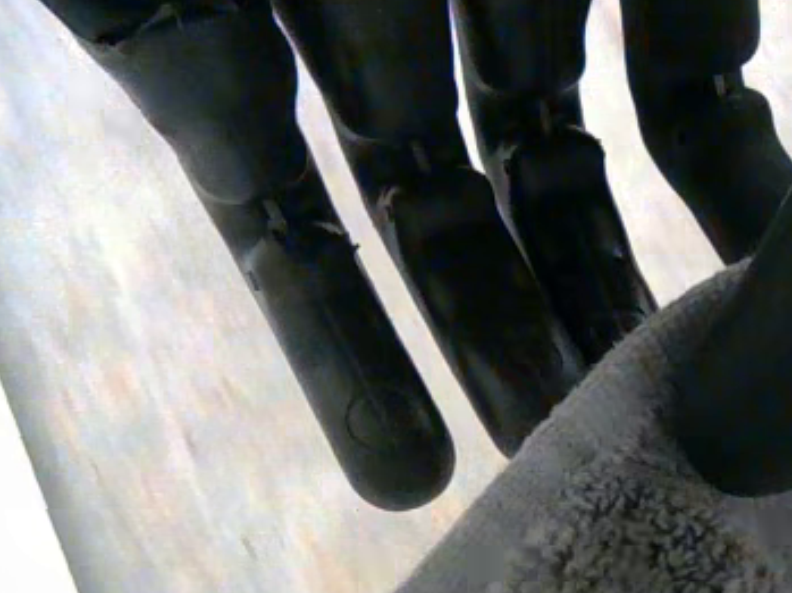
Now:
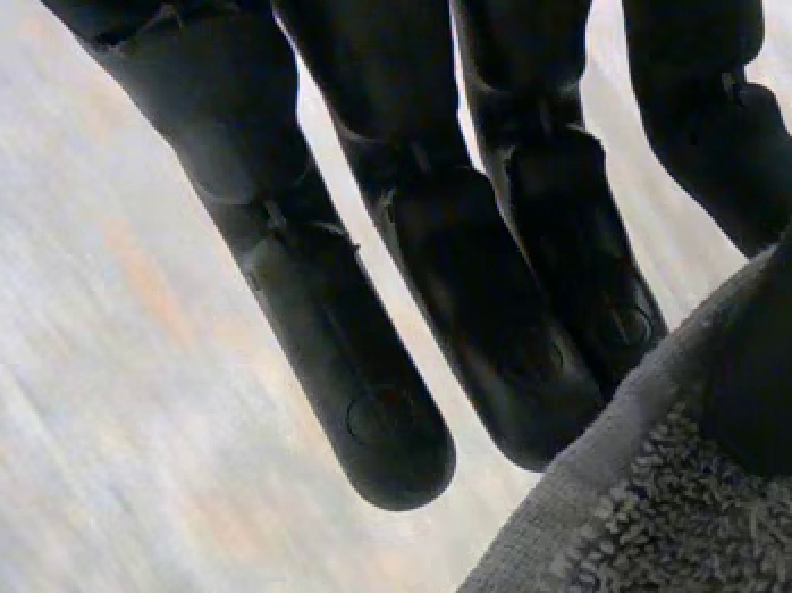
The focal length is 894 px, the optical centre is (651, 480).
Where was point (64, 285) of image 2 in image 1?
[230, 395]
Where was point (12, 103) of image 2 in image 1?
[211, 233]
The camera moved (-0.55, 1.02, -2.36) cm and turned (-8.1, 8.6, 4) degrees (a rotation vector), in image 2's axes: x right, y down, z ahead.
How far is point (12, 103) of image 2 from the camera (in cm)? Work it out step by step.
Same point in image 1: (211, 233)
Lens distortion: too large to triangulate
Depth by eye ≈ 63.8 cm
